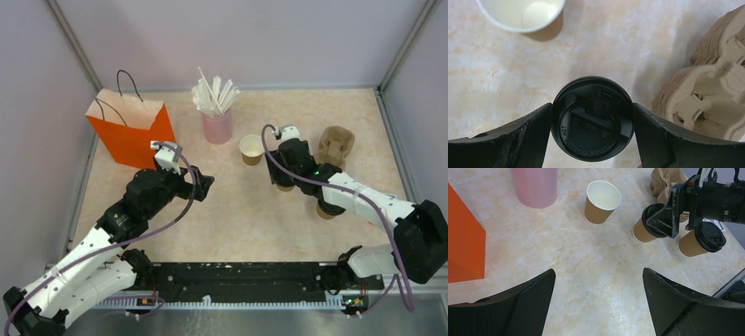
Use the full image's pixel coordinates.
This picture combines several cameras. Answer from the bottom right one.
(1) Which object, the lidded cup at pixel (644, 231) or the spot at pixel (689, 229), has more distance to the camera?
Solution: The more distant is the lidded cup at pixel (644, 231).
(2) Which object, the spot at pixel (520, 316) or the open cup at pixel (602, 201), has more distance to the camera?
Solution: The more distant is the open cup at pixel (602, 201).
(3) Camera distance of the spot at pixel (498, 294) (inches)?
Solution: That's 3.2 inches.
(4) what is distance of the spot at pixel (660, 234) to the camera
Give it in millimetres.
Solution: 364 millimetres.
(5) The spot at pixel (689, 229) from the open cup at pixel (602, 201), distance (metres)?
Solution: That's roughly 0.229 metres.
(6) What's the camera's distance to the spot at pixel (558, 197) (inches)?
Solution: Maybe 17.1 inches.
